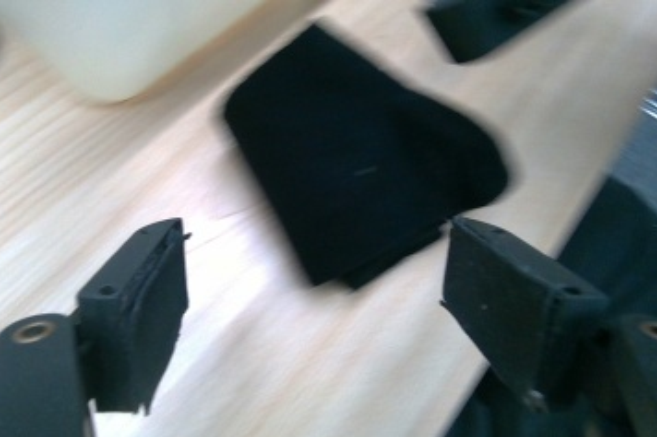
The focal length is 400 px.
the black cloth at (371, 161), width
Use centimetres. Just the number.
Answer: 9.1
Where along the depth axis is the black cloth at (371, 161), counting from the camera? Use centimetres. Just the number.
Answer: 18.3
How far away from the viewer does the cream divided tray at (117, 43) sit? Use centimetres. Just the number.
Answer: 16.5
